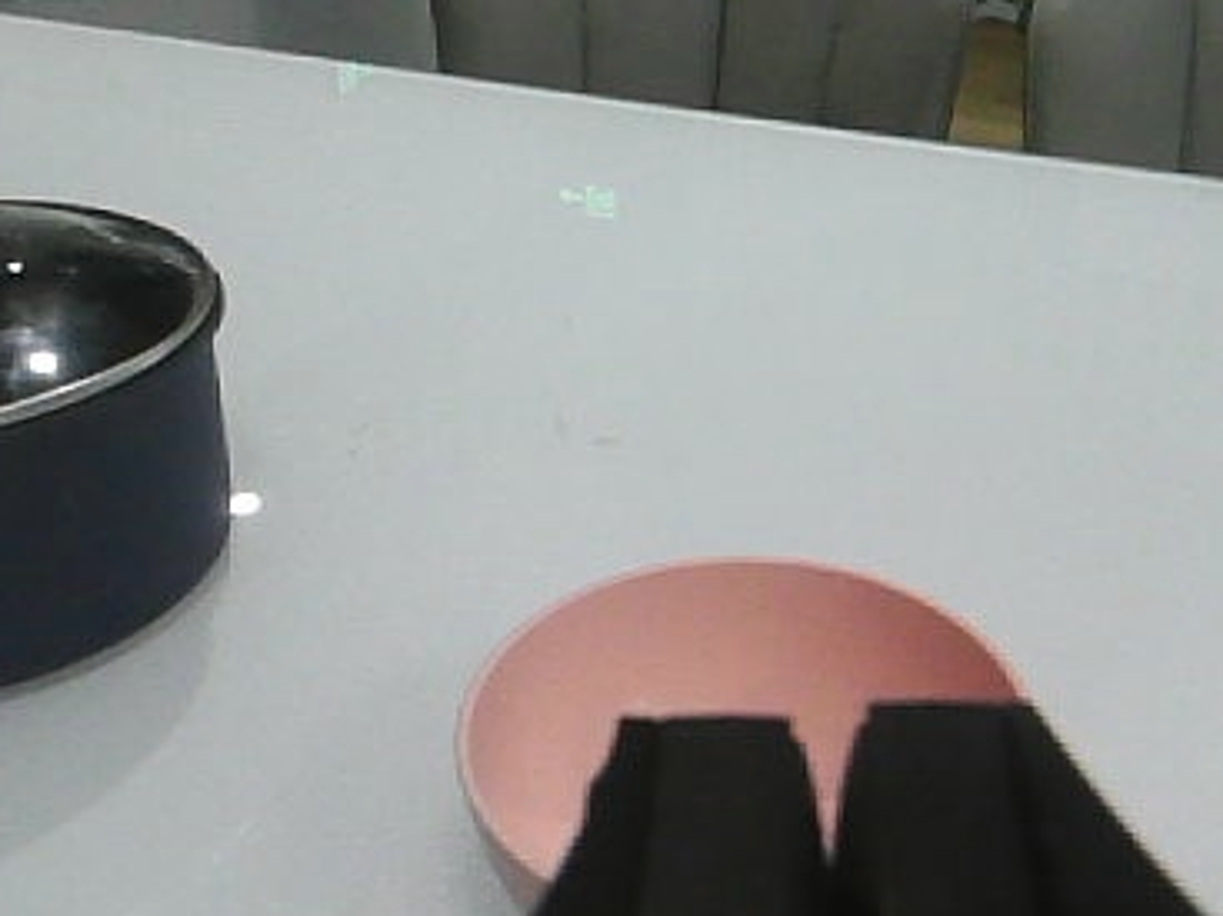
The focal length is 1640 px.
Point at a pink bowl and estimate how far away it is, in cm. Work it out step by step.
Location: (804, 641)
Edges: (462, 769), (979, 637)
Apparent span = sqrt((979 - 462)^2 + (769 - 637)^2) = 534 px
Physical span: about 13.6 cm
Depth = focal length * physical span / apparent span = 1640 * 13.6 / 534 = 41.8 cm
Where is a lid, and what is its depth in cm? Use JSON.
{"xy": [41, 304], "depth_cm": 48.5}
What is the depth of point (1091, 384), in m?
0.682
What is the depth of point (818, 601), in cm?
44.9
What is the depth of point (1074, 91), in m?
1.241
